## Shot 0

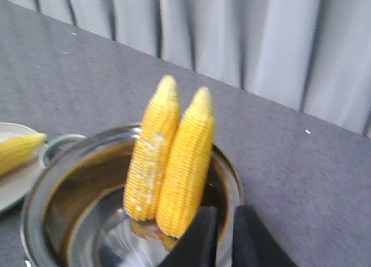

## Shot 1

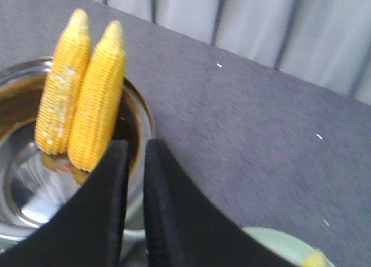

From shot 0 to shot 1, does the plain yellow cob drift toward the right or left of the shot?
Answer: left
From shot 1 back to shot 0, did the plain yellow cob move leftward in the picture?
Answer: no
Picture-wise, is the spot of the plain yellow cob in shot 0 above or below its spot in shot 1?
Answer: below
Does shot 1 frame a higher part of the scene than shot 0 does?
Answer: no
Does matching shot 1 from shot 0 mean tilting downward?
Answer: yes
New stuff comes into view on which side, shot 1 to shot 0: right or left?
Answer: left
